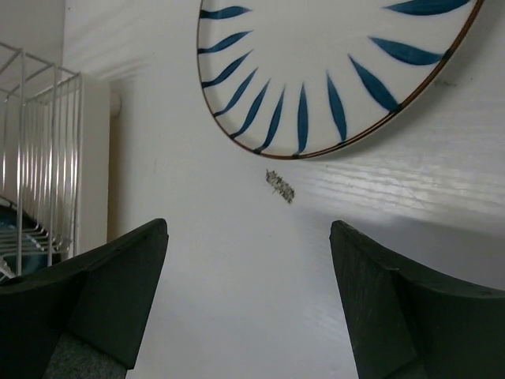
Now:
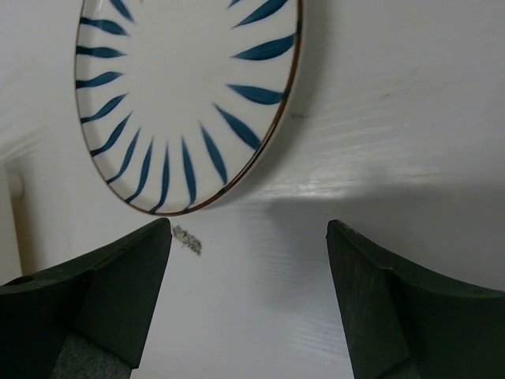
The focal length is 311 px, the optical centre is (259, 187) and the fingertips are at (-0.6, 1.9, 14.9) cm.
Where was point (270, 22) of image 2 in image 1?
out of view
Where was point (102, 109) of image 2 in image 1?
[221, 43]
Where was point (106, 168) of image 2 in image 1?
[214, 101]
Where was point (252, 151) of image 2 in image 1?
[384, 112]
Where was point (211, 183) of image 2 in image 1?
[326, 136]
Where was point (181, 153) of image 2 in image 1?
[297, 100]
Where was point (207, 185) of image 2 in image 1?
[321, 136]
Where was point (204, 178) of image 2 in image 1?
[319, 129]
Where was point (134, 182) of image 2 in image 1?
[240, 120]
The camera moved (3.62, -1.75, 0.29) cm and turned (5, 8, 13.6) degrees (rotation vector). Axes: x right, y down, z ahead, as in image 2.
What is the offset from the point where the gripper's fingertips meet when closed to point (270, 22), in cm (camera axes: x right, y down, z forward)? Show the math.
Same point in image 1: out of view, so can't triangulate
Depth ≈ 16.5 cm
Right of the camera = (x - centre x) · depth / focal length = (270 - 259) · 16.5 / 311 = 0.6 cm
Down from the camera = (y - centre y) · depth / focal length = (22 - 187) · 16.5 / 311 = -8.8 cm
Offset = (right, down, depth) - fingertips = (0.6, -8.8, 16.5) - (-0.6, 1.9, 14.9) = (1.2, -10.7, 1.6) cm
Would the fingertips close on that exact spot? no
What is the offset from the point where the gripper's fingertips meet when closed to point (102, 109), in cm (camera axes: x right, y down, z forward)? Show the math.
Same point in image 1: (221, 43)
Lens distortion: small
Corrected for the turn = (221, 43) rotated by (-5, -8, -13.6) degrees = (148, 88)
Shift in x = 148 - 102 = 46 px
Pixels from centre = 148 - 259 = -111 px
Depth = (focal length · move right - pixels from centre · move ahead) / shift = (311 · 3.62 - (-111) · 0.29) / 46 = (1125.82 - (-32.19)) / 46 = 1158.01 / 46 = 25.2 cm
Right of the camera = (x - centre x) · depth / focal length = (102 - 259) · 25.2 / 311 = -12.7 cm
Down from the camera = (y - centre y) · depth / focal length = (109 - 187) · 25.2 / 311 = -6.3 cm
Offset = (right, down, depth) - fingertips = (-12.7, -6.3, 25.2) - (-0.6, 1.9, 14.9) = (-12.1, -8.2, 10.3) cm
Would the fingertips close on that exact spot? no
